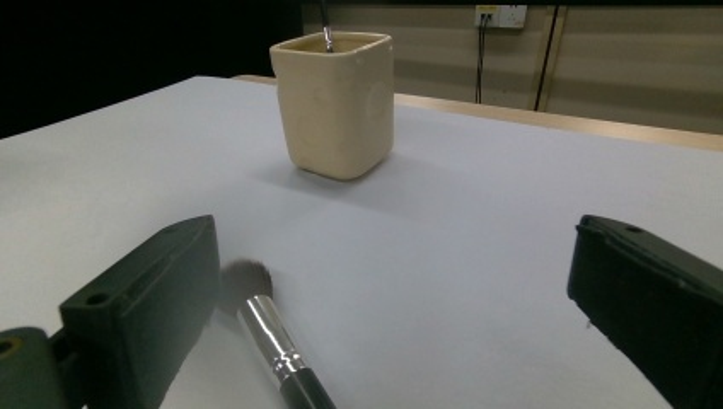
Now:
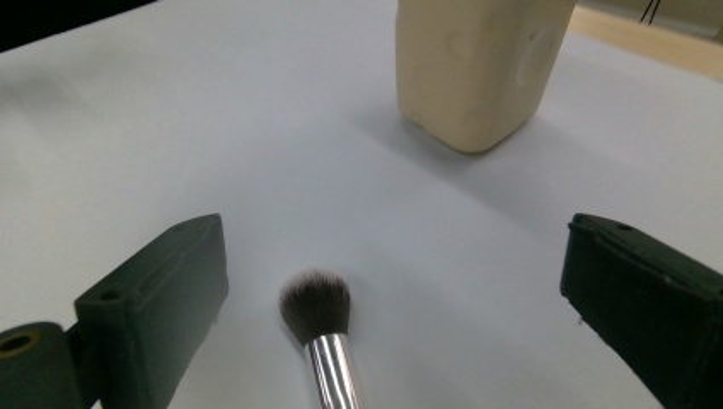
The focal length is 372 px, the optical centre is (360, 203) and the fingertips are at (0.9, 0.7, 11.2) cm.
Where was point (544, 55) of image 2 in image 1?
[383, 102]
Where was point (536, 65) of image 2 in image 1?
[379, 109]
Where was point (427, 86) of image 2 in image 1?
[307, 132]
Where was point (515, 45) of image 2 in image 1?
[359, 92]
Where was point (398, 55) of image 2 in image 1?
[282, 116]
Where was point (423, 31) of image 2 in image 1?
[297, 93]
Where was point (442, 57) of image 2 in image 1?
[313, 107]
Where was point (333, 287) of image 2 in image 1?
[255, 265]
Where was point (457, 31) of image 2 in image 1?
[319, 87]
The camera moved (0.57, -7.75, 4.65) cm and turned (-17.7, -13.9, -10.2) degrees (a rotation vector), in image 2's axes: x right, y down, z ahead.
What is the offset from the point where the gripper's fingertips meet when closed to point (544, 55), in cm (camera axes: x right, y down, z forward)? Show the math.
In image 1: (383, 102)
Lens distortion: small
With the camera's turn undone = (383, 102) rotated by (17.7, 13.9, 10.2) degrees = (522, -32)
Parallax in y = -32 - 55 = -87 px
Pixels from centre = -32 - 203 = -235 px
Depth = (focal length * move down - pixels from centre * move ahead) / parallax = (372 * (-7.75) - (-235) * 4.65) / (-87) = (-2883 - (-1092.75)) / (-87) = -1790.25 / (-87) = 20.6 cm
Right of the camera: about 10.3 cm
Down from the camera: about -8.3 cm
From the fingertips = (right, down, depth) - fingertips = (10.3, -8.3, 20.6) - (0.9, 0.7, 11.2) = (9.4, -9.0, 9.4) cm
Between the fingers? no
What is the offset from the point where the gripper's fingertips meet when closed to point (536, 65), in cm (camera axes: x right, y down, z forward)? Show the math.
In image 1: (379, 109)
Lens distortion: small
With the camera's turn undone = (379, 109) rotated by (17.7, 13.9, 10.2) degrees = (514, -22)
Parallax in y = -22 - 65 = -87 px
Pixels from centre = -22 - 203 = -225 px
Depth = (focal length * move down - pixels from centre * move ahead) / parallax = (372 * (-7.75) - (-225) * 4.65) / (-87) = (-2883 - (-1046.25)) / (-87) = -1836.75 / (-87) = 21.1 cm
Right of the camera = (x - centre x) * depth / focal length = (536 - 360) * 21.1 / 372 = 10.0 cm
Down from the camera = (y - centre y) * depth / focal length = (65 - 203) * 21.1 / 372 = -7.8 cm
From the fingertips = (right, down, depth) - fingertips = (10.0, -7.8, 21.1) - (0.9, 0.7, 11.2) = (9.1, -8.5, 9.9) cm
Between the fingers? no
